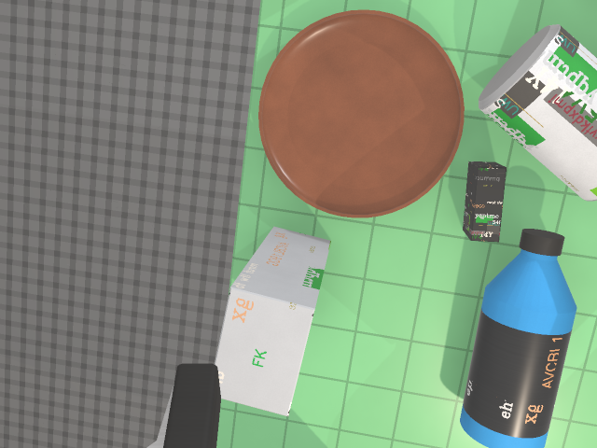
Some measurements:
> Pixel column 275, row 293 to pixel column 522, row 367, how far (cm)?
21
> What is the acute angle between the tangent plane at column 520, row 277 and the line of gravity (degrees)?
39
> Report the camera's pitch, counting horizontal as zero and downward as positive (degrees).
76
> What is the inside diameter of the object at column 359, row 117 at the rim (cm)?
15
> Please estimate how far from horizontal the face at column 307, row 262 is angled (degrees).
90
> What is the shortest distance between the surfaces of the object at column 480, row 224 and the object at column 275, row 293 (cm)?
11
